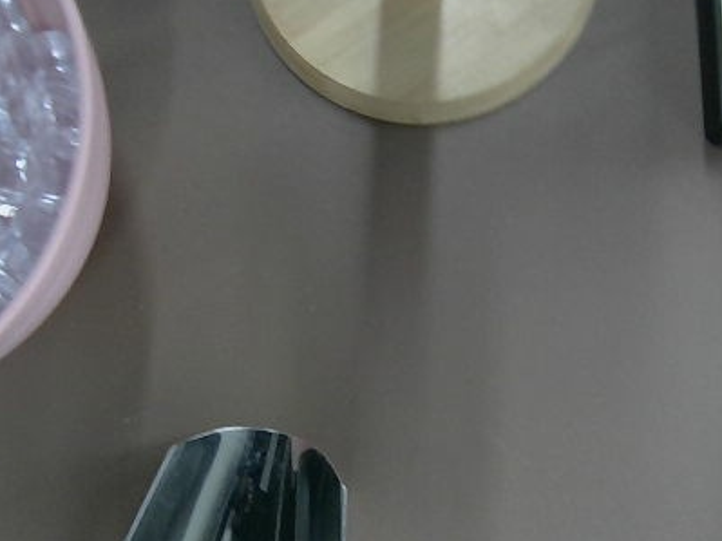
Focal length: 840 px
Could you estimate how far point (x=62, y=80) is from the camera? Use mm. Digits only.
298

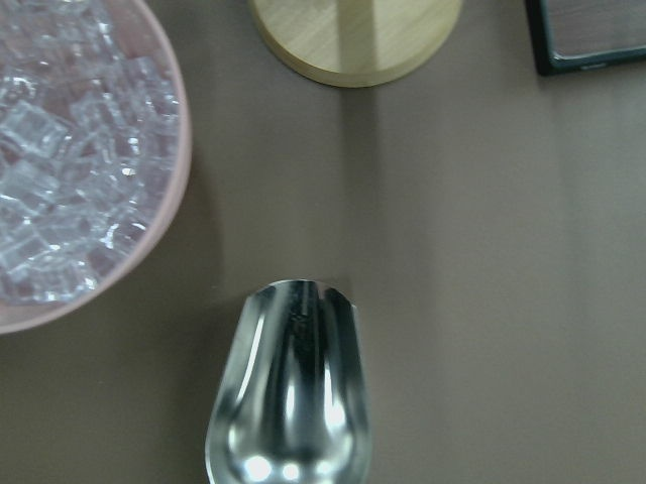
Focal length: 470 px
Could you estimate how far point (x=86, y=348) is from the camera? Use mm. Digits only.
323

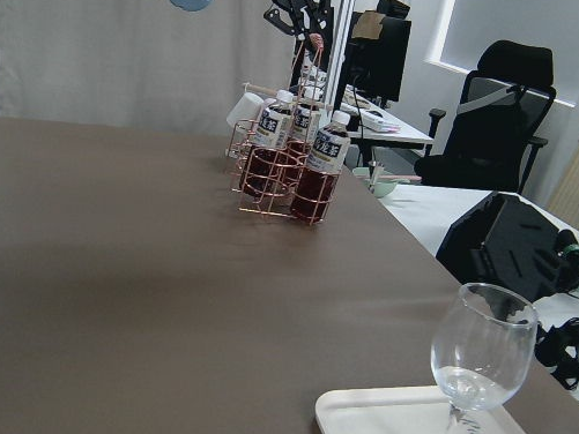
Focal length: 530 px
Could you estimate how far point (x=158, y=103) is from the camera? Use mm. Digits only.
2010

